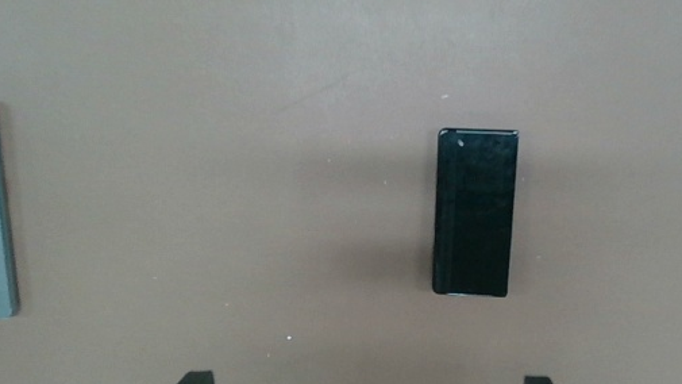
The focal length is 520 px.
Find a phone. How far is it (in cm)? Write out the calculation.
Position in the image: (476, 187)
Edges: (472, 293), (478, 130)
Apparent span = √((478 - 472)² + (293 - 130)²) = 163 px
Physical span ≈ 15.4 cm
Distance = focal length × physical span / apparent span = 520 × 15.4 / 163 = 49.1 cm
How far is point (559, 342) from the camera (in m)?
0.517
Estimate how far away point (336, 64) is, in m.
0.464
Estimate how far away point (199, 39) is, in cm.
46.0
